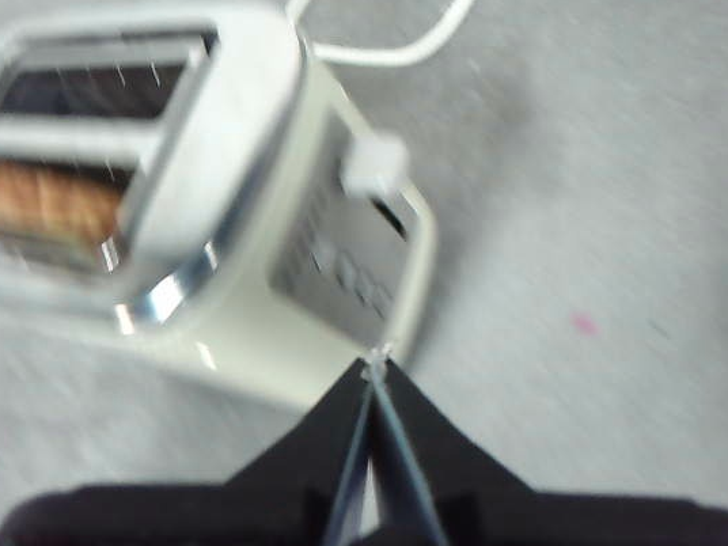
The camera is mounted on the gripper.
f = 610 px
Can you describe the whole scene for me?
A cream-coloured toaster with a shiny metal top sits on a grey surface, with something brown, like bread, in one of its slots and a white cord behind it. The dark jaws of a gripper come in from the bottom of the view. The picture is blurry, and there is a small pink mark on the surface to the right.
The surface at (260,97) and the button @ (374,165): distance? Measure in metres.
0.053 m
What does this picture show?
A blurry view of a gripper close to a cream toaster on a grey surface.
Looking at this photo, what's the depth of the surface at (169,470)? Measure in metres.
0.411 m
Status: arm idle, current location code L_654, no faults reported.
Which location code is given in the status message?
L_654
Does the surface at (101,486) or the button @ (374,165) sit farther from the camera?
the button @ (374,165)
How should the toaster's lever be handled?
Press it straight down gently, from above.
What's the as-the-crow-flies distance from the surface at (283,484) to the surface at (101,486)? Measure in metres.
0.027 m
